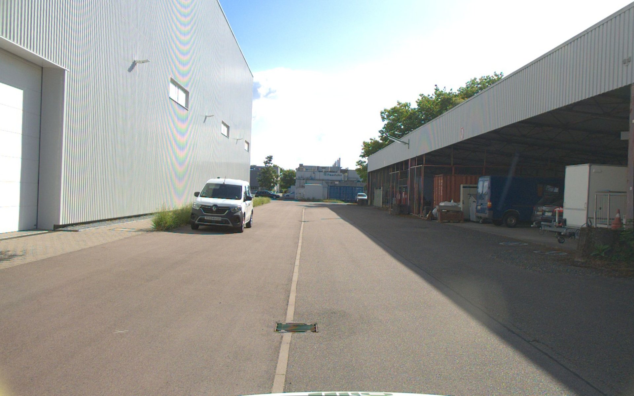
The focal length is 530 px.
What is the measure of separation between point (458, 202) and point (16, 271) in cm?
2581

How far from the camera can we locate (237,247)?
13958 mm

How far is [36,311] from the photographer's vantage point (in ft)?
20.4

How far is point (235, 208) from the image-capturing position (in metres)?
18.3

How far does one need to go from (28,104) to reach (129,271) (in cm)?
779

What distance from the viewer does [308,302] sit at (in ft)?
25.4

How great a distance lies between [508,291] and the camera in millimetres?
8285

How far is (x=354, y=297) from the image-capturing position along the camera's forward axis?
8.06m

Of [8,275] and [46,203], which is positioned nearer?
[8,275]

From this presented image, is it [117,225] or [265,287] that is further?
[117,225]

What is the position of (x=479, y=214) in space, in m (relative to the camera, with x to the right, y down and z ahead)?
(7.61, 0.93, 25.72)

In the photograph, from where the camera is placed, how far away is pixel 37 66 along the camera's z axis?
48.7 feet

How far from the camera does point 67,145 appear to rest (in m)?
15.4

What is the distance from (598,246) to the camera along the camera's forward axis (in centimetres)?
1164

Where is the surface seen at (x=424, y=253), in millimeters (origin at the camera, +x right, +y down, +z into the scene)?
(2593, 1426, 13471)

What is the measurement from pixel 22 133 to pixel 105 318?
10222 mm

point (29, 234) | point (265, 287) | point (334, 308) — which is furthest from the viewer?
point (29, 234)

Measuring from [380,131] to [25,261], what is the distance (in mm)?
61787

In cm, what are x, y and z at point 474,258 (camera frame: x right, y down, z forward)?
(355, 143, 1245)

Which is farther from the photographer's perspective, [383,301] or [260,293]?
[260,293]

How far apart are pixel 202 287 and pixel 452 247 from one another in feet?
28.9

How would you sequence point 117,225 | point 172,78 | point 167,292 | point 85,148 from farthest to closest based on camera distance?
1. point 172,78
2. point 117,225
3. point 85,148
4. point 167,292

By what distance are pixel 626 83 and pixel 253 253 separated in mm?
9538
